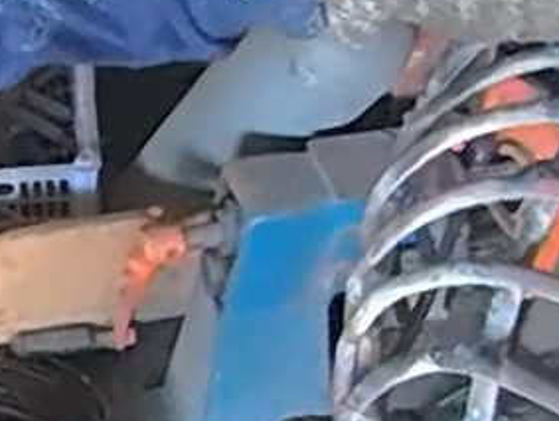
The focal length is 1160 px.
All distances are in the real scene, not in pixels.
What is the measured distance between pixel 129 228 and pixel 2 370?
23.1 cm

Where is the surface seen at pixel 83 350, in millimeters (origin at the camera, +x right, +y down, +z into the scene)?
(-235, 168, 1383)

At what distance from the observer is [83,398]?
1377 millimetres

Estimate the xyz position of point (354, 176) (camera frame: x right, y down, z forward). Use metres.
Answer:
(0.074, -0.033, 1.145)

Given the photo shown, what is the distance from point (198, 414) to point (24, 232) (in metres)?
0.295

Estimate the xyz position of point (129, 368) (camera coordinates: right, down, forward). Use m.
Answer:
(-0.182, 0.192, 1.401)

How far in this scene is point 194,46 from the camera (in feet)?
0.993

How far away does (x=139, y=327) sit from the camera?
138.3cm

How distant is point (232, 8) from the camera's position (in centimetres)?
28.5

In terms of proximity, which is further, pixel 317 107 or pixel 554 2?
pixel 317 107

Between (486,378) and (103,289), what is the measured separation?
44.28 inches

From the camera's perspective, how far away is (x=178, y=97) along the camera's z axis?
1326 mm

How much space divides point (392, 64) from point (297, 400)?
404mm

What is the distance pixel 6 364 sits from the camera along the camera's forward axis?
1.350 metres

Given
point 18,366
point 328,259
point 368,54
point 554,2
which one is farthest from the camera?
point 18,366

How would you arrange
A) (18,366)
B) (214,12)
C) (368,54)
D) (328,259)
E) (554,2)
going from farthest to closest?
(18,366) > (328,259) > (368,54) > (214,12) > (554,2)

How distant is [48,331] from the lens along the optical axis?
4.454 feet

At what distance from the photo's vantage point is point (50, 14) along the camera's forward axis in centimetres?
28.9

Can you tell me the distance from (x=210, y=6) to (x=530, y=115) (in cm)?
8.3

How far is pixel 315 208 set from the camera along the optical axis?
1136 mm

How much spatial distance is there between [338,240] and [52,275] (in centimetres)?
35.8

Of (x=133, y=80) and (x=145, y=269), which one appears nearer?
(x=145, y=269)

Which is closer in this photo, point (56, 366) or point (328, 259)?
point (328, 259)
